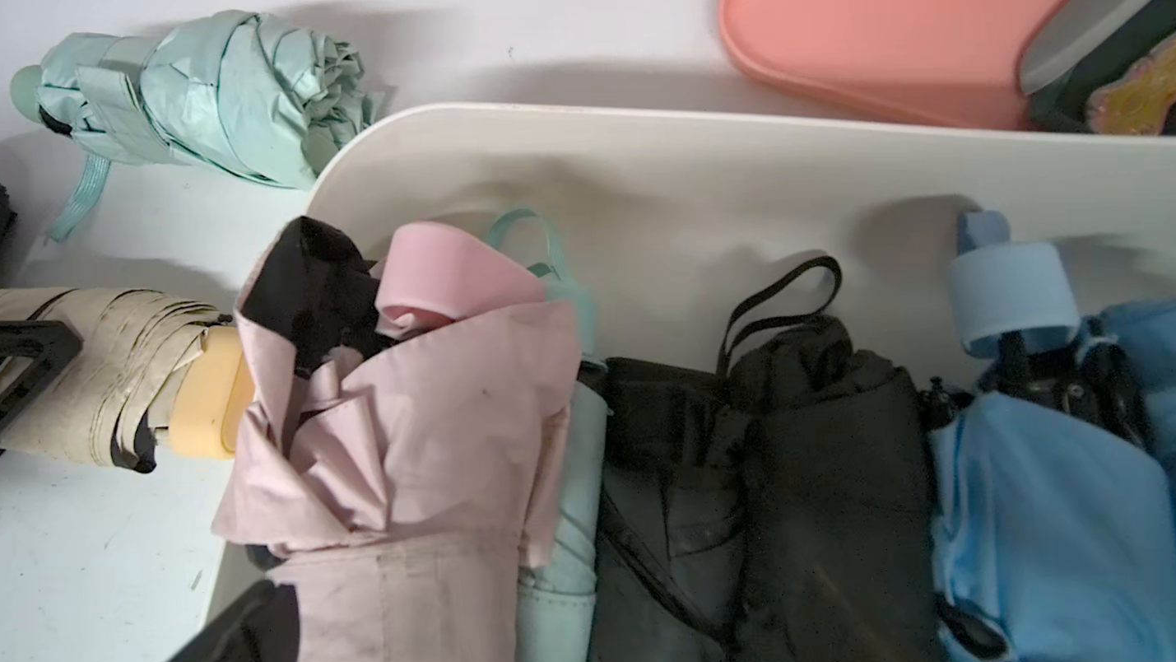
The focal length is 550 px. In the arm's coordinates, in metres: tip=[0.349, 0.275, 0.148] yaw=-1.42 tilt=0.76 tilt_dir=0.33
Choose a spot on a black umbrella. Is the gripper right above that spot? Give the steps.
Black umbrella: at (776, 488)
Spot straight below the gripper: (583, 548)
Offset right in the picture ~ 0.057 m
Offset up in the picture ~ 0.017 m
Picture right, in the arm's axes = (cos(yaw), sin(yaw)) = (cos(-1.42), sin(-1.42)) = (0.150, -0.989)
Picture up, in the arm's axes = (-sin(yaw), cos(yaw)) = (0.989, 0.150)
Move = offset right * picture right + offset up * picture up = 0.057 * (0.150, -0.989) + 0.017 * (0.989, 0.150) = (0.025, -0.054) m
New position = tip + move = (0.349, 0.275) + (0.025, -0.054) = (0.374, 0.221) m
Length of the move = sqrt(0.025**2 + (-0.054)**2) = 0.060 m
Lined up (within 0.02 m)? 0.060 >= 0.02, so no
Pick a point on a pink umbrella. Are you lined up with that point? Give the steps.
Pink umbrella: at (416, 453)
Spot straight below the gripper: (583, 548)
Offset right in the picture ~ -0.036 m
Offset up in the picture ~ 0.025 m
Picture right, in the arm's axes = (cos(yaw), sin(yaw)) = (cos(-1.42), sin(-1.42)) = (0.150, -0.989)
Picture up, in the arm's axes = (-sin(yaw), cos(yaw)) = (0.989, 0.150)
Move = offset right * picture right + offset up * picture up = -0.036 * (0.150, -0.989) + 0.025 * (0.989, 0.150) = (0.019, 0.039) m
New position = tip + move = (0.349, 0.275) + (0.019, 0.039) = (0.368, 0.314) m
Length of the move = sqrt(0.019**2 + 0.039**2) = 0.043 m
Lined up (within 0.02 m)? 0.043 >= 0.02, so no
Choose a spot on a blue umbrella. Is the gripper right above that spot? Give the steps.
Blue umbrella: at (1072, 531)
Spot straight below the gripper: (583, 548)
Offset right in the picture ~ 0.130 m
Offset up in the picture ~ 0.008 m
Picture right, in the arm's axes = (cos(yaw), sin(yaw)) = (cos(-1.42), sin(-1.42)) = (0.150, -0.989)
Picture up, in the arm's axes = (-sin(yaw), cos(yaw)) = (0.989, 0.150)
Move = offset right * picture right + offset up * picture up = 0.130 * (0.150, -0.989) + 0.008 * (0.989, 0.150) = (0.027, -0.127) m
New position = tip + move = (0.349, 0.275) + (0.027, -0.127) = (0.376, 0.148) m
Length of the move = sqrt(0.027**2 + (-0.127)**2) = 0.130 m
Lined up (within 0.02 m)? 0.130 >= 0.02, so no
